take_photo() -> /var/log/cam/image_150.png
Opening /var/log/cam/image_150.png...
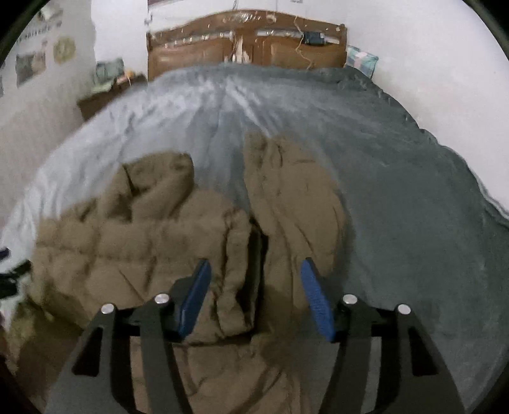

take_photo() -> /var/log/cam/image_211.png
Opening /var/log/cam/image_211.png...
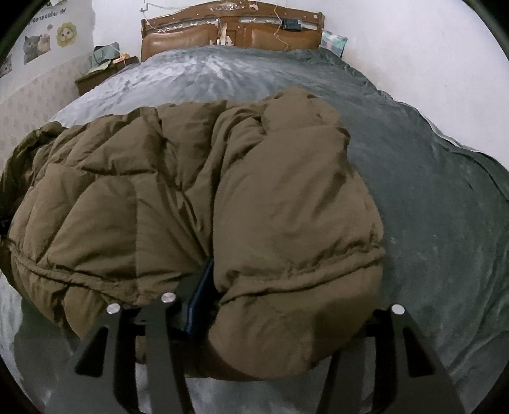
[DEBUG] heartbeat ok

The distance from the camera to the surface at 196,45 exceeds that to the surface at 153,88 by 57 centimeters.
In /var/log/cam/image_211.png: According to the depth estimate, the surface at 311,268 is 7 centimeters from the camera.
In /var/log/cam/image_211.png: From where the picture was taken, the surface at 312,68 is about 88 centimeters away.
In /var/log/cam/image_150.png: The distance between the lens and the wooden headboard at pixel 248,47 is 114 centimeters.
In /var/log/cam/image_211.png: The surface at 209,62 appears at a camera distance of 88 centimeters.
